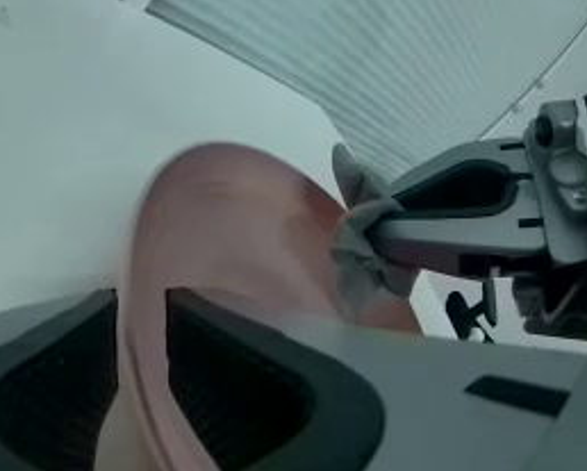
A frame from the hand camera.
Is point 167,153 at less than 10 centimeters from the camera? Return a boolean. False
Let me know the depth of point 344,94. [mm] 659
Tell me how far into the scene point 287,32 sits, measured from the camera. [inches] 18.9
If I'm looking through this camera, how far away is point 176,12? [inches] 14.5
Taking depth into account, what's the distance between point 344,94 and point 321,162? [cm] 28.0
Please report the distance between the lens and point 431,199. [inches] 9.4
